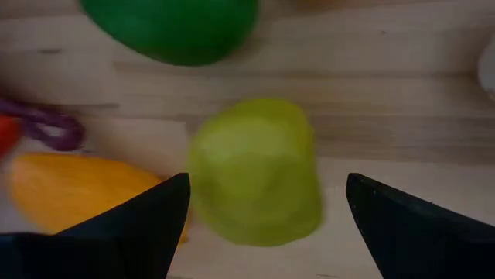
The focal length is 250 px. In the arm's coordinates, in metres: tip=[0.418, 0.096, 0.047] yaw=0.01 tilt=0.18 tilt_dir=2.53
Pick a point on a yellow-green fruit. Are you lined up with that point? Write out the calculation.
Yellow-green fruit: at (255, 170)
Spot straight below the gripper: (272, 185)
Error right in the image ≈ -0.007 m
Error up in the image ≈ 0.007 m
Image right, in the arm's axes = (cos(yaw), sin(yaw)) = (cos(0.01), sin(0.01)) = (1.000, 0.010)
Image up, in the arm's axes = (-sin(yaw), cos(yaw)) = (-0.010, 1.000)
Move = error right × image right + error up × image up = -0.007 × (1.000, 0.010) + 0.007 × (-0.010, 1.000) = (-0.007, 0.007) m
Target = tip + move = (0.418, 0.096) + (-0.007, 0.007) = (0.411, 0.103) m
Length of the move = √((-0.007)² + 0.007²) = 0.010 m
Lined up (within 0.02 m)? 0.010 < 0.02, so yes
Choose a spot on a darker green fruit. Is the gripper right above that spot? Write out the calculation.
Darker green fruit: at (174, 28)
Spot straight below the gripper: (272, 185)
Error right in the image ≈ -0.040 m
Error up in the image ≈ 0.065 m
Image right, in the arm's axes = (cos(yaw), sin(yaw)) = (cos(0.01), sin(0.01)) = (1.000, 0.010)
Image up, in the arm's axes = (-sin(yaw), cos(yaw)) = (-0.010, 1.000)
Move = error right × image right + error up × image up = -0.040 × (1.000, 0.010) + 0.065 × (-0.010, 1.000) = (-0.041, 0.065) m
Target = tip + move = (0.418, 0.096) + (-0.041, 0.065) = (0.377, 0.161) m
Length of the move = √((-0.041)² + 0.065²) = 0.077 m
Lined up (within 0.02 m)? 0.077 ≥ 0.02, so no
